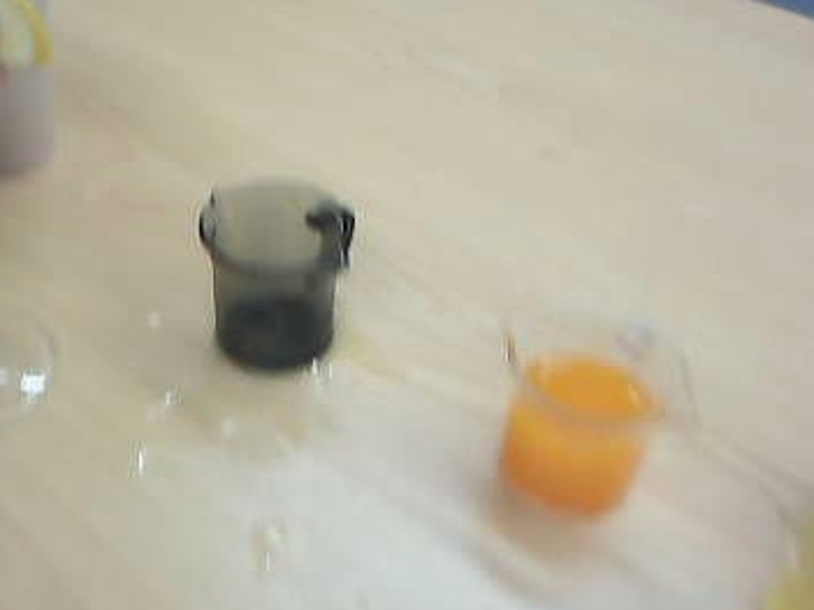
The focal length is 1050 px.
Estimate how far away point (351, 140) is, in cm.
56.2
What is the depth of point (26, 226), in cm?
50.8
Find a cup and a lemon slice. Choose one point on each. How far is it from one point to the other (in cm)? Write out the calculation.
Cup: pixel (279, 235), depth ≈ 43.7 cm
Lemon slice: pixel (22, 38), depth ≈ 45.3 cm
Gap in the image plane ≈ 14.0 cm
Depth gap = 45.3 − 43.7 = 1.6 cm
Total distance = √(gap in the image plane² + depth gap²) = √(14.0² + 1.6²) = 14.1 cm
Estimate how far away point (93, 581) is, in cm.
37.0
